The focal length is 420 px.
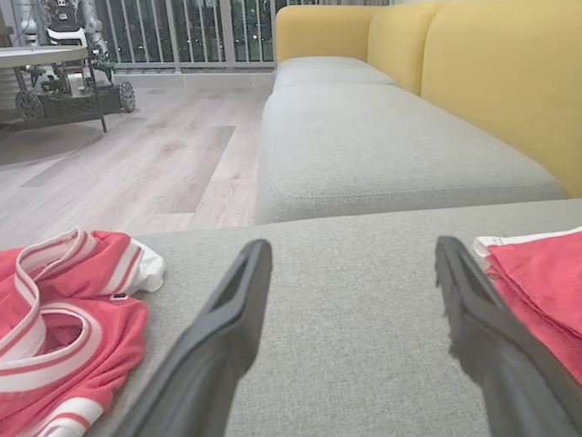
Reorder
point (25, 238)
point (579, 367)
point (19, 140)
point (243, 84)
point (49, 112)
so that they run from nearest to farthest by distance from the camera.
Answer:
point (579, 367), point (25, 238), point (19, 140), point (49, 112), point (243, 84)

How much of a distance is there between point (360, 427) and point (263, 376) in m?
0.075

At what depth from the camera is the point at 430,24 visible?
1.603m

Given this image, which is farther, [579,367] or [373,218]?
[373,218]

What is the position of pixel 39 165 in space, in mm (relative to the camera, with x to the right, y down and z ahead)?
(-1127, -239, 2023)

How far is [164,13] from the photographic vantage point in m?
3.895

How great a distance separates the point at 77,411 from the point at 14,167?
2104 mm

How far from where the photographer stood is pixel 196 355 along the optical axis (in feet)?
0.246

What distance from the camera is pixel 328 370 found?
0.286m

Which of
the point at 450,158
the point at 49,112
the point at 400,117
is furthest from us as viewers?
the point at 49,112

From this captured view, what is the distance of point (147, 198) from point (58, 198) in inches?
13.20

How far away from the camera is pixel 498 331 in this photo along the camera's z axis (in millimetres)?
72

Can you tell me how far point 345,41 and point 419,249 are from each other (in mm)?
2699

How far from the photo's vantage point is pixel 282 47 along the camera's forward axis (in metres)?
2.901

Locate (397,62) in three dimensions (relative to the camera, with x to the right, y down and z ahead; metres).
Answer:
(0.528, -0.775, 2.001)

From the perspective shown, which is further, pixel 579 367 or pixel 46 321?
pixel 46 321

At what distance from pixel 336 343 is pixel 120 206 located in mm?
1405

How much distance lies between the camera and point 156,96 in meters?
3.561

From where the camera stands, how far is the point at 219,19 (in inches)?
153.45

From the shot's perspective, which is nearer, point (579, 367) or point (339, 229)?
point (579, 367)

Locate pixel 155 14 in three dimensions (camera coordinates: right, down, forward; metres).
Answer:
(-1.215, -1.841, 3.904)

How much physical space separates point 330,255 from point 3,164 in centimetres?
213.6

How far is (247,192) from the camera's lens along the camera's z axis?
161.5cm
